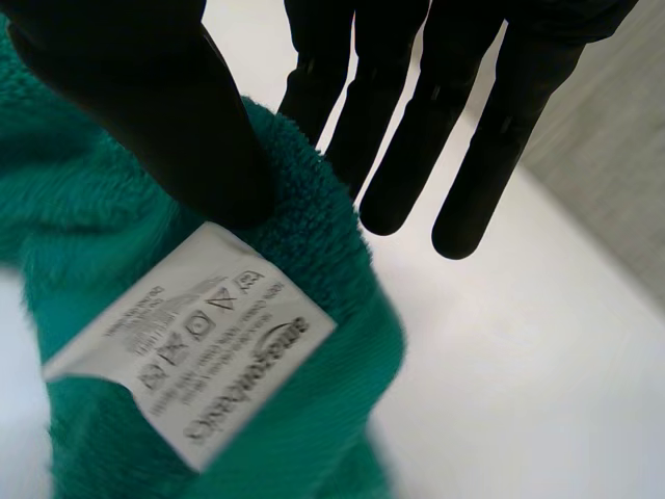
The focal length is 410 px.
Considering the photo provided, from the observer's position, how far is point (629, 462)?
0.945ft

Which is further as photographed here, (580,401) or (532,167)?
(532,167)

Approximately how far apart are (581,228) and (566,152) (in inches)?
4.19

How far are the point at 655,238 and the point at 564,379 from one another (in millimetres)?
304

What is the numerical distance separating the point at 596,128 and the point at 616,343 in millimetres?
289

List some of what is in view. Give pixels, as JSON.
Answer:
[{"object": "white care label", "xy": [197, 343]}]

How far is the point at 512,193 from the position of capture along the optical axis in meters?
0.546

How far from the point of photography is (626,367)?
14.99 inches

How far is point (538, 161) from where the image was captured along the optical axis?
1.932 ft

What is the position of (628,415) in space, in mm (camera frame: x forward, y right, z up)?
(326, 241, -136)

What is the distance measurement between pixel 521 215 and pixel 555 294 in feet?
0.432

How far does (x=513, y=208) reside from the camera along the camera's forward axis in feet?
1.690

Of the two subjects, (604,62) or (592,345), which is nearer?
(592,345)

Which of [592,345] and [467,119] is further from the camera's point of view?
[467,119]

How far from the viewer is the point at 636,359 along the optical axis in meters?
0.404

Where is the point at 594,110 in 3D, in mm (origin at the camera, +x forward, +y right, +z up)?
(532, 349, 178)

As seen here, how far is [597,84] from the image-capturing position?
0.526 meters

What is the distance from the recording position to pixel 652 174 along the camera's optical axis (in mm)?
496
